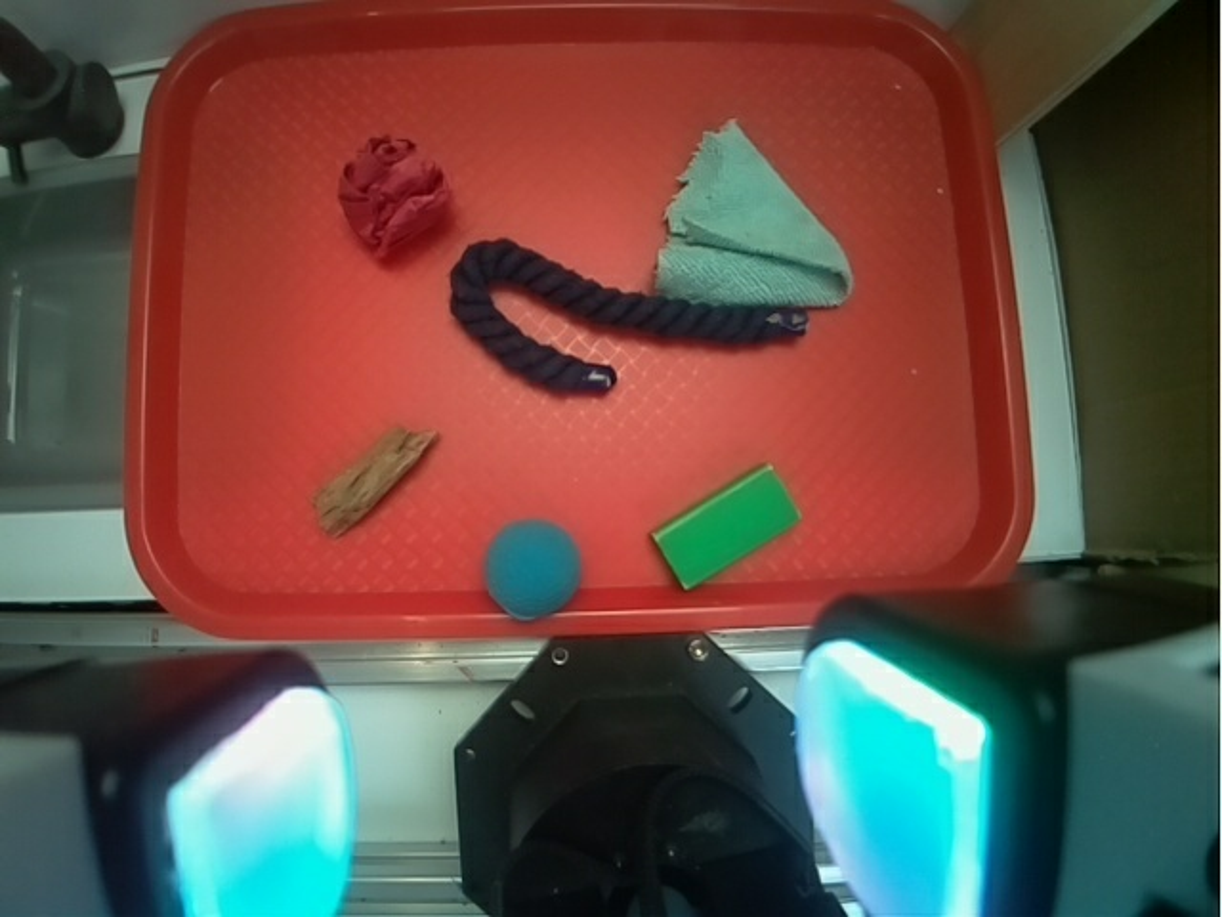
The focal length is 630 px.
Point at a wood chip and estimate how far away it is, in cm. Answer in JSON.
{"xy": [377, 480], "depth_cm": 27.8}
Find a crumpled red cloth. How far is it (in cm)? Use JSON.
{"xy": [396, 191], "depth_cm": 25.9}
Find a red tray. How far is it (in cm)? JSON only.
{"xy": [231, 230], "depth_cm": 29.4}
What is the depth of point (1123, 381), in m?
0.270
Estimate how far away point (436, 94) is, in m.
0.299
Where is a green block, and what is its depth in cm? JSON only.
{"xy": [726, 526], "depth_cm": 27.9}
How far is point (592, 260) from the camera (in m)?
0.295
